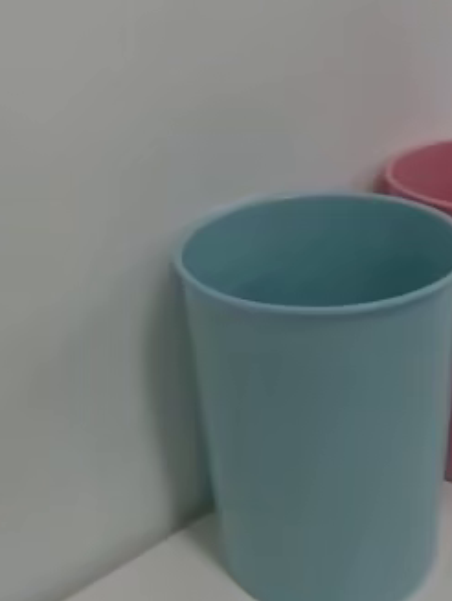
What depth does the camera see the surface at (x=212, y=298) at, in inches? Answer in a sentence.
Looking through the camera, the surface at (x=212, y=298) is about 14.4 in away.
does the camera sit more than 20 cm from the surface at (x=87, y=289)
yes
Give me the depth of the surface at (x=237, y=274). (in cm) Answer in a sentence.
Relative to the camera, the surface at (x=237, y=274) sits at a depth of 47.6 cm.
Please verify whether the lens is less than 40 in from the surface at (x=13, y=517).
yes
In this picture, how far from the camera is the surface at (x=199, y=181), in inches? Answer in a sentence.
In camera coordinates, the surface at (x=199, y=181) has a depth of 17.8 in.
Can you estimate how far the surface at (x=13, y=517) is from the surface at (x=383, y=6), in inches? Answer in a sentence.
distance from the surface at (x=383, y=6) to the surface at (x=13, y=517) is roughly 16.4 in
